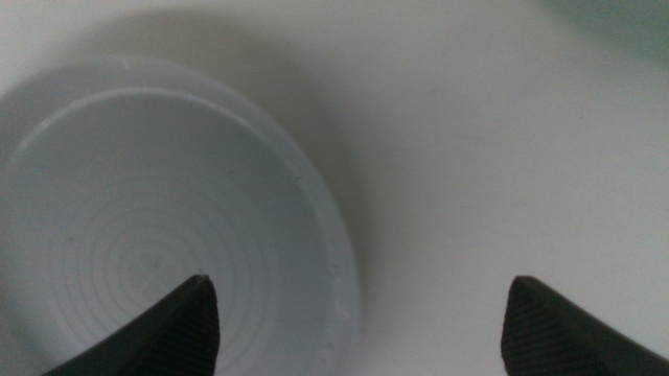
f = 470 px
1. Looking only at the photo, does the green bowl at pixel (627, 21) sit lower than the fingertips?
No.
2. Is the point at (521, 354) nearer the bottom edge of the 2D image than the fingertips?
Yes.
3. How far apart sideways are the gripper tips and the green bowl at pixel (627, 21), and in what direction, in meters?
My estimate is 0.099 m to the right.
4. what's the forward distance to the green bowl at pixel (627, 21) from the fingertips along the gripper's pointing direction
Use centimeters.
Around 8.2 cm to go.
